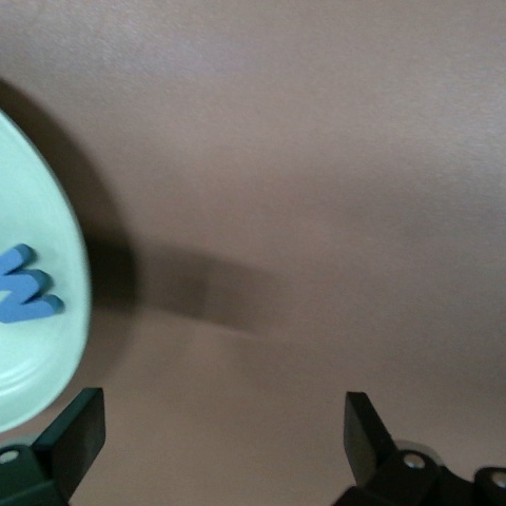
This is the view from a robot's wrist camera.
**Suppose two grippers wait at opposite side edges of the image. Which one, left or right, has the longer reach to the blue zigzag letter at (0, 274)?**
right

**Which way should the wrist camera pan, left or right, to bring the blue zigzag letter to the middle of the image?**
left

